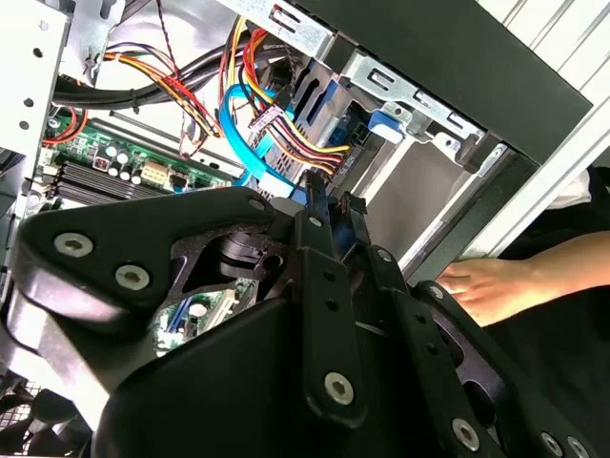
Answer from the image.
**how far away is point (361, 53) from the camera in this shot
Report lengths in millimetres. Return JSON.**
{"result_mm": 154}

**Given point (319, 263) and point (234, 356), return the one farther from the camera. Return JSON.**
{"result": "point (319, 263)"}

**Point (543, 253) or point (555, 118), which one's closer? Return JSON.**
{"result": "point (555, 118)"}

**need distance point (555, 118) to point (319, 263)
Report lengths in millimetres. Return JSON.**
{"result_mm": 161}

**Range to point (191, 187)? Report lengths in millimetres. Return JSON.**
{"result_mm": 339}

